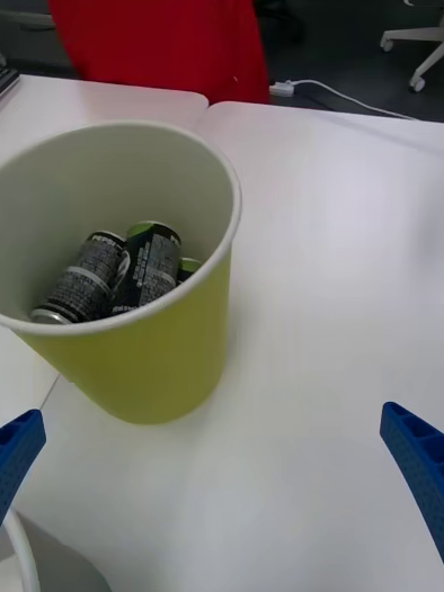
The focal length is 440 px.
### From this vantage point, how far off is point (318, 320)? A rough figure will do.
51 centimeters

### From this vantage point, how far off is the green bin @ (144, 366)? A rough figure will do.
32 centimeters

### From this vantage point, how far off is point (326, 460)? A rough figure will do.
42 centimeters

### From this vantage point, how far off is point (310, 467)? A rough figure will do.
42 centimeters

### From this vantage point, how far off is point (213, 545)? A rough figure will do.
38 centimeters

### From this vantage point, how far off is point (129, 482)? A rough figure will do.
42 centimeters

